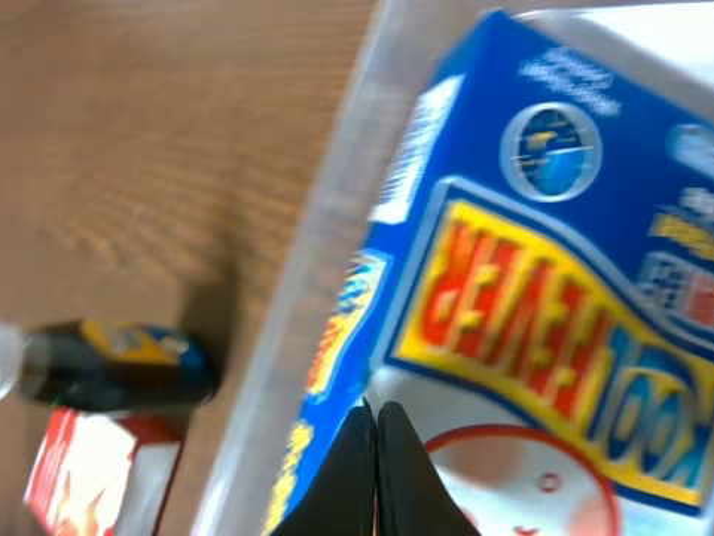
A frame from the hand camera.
how far between pixel (463, 176) and pixel (130, 90)
Answer in centimetres.
As the crow flies, pixel (463, 176) to pixel (130, 90) is 35.3cm.

Can you tell how far pixel (130, 90) is from the camera? Answer in centimetres.
Judging by eye, pixel (130, 90) is 37.3cm from the camera.

Of pixel (170, 328) and pixel (571, 332), which lies nearer to the camera?
Measured from the camera, the closer of pixel (170, 328) and pixel (571, 332) is pixel (571, 332).

If I'm looking through this camera, how far away is pixel (165, 477)? Answer in centimetres.
The range from the camera to pixel (165, 477) is 25.5cm.

From the viewpoint of this shot, is pixel (673, 454) under 20cm away?
yes

Tell me how far into the scene pixel (540, 286) sits, measured from the camera. Answer in centimetres.
Along the camera's viewing axis, pixel (540, 286) is 10.6cm out.

Is distance camera to pixel (463, 176) smaller than 8cm?
no

